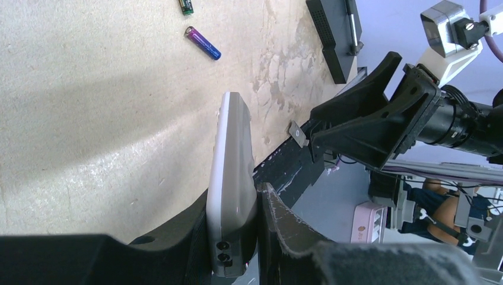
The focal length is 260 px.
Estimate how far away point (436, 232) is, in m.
1.281
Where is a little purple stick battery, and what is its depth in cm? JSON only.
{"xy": [196, 38], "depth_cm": 24.6}
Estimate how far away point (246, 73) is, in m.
0.322
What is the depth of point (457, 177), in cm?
68.1
